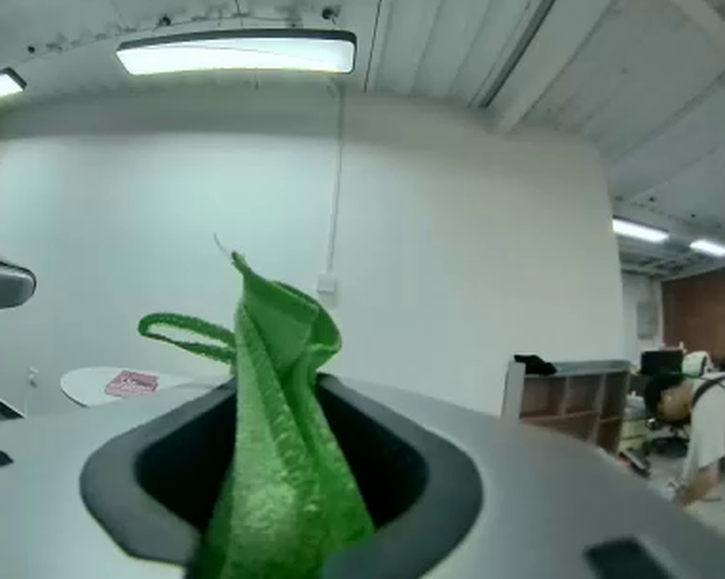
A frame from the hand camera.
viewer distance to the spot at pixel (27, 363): 103cm
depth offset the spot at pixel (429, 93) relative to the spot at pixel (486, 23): 51cm
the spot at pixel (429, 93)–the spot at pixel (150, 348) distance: 219cm
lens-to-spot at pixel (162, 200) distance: 127cm
